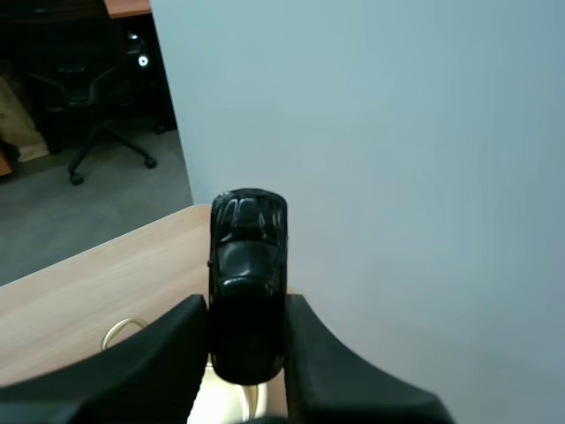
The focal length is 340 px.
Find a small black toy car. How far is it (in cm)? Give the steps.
Pixel: (247, 283)
Endpoints: (245, 384), (249, 188)
Size in pixels = √((249 − 245)² + (384 − 188)²) = 196 px
Physical size ≈ 6.7 cm
Depth = focal length × physical size / size in pixels = 340 × 6.7 / 196 = 11.6 cm
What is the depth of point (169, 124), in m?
2.39
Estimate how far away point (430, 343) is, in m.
0.31
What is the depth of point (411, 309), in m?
0.31
